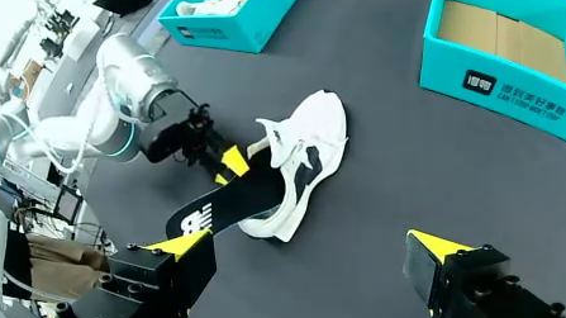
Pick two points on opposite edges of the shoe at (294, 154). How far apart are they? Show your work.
Actual span ~ 25.5 cm
Edges: (283, 241), (302, 101)
Apparent span = sqrt((302 - 283)**2 + (241 - 101)**2) = 141 px
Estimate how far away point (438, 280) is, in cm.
7.6
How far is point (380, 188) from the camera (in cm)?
43.9
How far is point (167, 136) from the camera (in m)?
0.344
